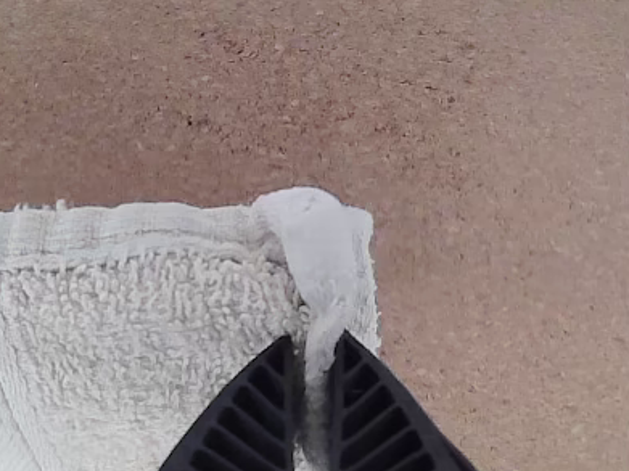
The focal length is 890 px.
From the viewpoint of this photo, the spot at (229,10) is 24.1 cm away.
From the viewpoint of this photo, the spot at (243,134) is 23.4 cm away.
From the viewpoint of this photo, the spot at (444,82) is 23.7 cm away.
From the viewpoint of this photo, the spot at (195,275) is 16.3 cm away.
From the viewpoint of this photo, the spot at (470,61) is 23.9 cm away.
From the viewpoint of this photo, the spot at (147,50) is 23.8 cm away.
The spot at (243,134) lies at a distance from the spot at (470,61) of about 6.5 cm.
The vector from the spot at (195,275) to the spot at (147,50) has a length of 9.8 cm.
